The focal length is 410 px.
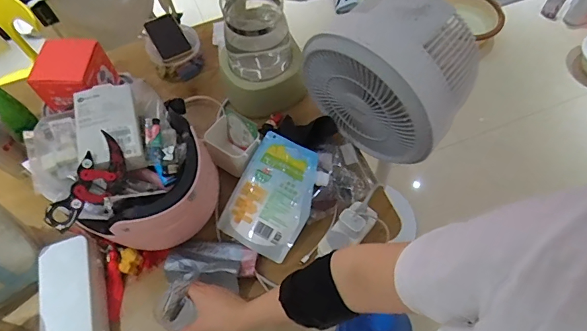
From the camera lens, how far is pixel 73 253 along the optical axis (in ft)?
2.253

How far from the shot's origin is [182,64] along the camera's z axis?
3.123 ft

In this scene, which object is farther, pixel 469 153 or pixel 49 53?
pixel 469 153

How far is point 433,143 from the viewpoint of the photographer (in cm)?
63.6

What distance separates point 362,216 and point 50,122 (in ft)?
1.745

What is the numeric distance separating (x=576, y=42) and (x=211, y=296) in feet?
7.118

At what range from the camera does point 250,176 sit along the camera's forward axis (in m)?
0.763

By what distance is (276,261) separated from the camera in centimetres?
72.7

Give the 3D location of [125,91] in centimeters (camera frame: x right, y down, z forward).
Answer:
(-27.3, -12.1, 66.3)

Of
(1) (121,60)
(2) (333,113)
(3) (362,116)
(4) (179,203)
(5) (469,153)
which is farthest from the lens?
(5) (469,153)

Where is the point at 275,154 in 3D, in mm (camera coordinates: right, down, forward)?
(-33, -20, 759)

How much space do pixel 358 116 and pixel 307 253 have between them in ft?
0.866

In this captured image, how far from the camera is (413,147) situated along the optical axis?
0.674 meters

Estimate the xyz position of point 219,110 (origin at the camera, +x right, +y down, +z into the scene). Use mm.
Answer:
(-162, -120, 894)

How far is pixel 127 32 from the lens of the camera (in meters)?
1.479

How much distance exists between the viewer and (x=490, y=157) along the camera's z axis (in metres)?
1.875

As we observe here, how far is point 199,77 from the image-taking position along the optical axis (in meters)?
0.971

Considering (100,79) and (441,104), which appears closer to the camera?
(441,104)

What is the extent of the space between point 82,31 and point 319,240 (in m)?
1.158

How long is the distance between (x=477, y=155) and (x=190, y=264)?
5.231 feet

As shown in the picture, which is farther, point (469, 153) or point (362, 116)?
point (469, 153)

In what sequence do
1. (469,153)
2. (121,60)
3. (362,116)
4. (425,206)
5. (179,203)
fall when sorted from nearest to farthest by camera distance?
1. (179,203)
2. (362,116)
3. (121,60)
4. (469,153)
5. (425,206)

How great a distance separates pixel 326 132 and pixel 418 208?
1572 millimetres
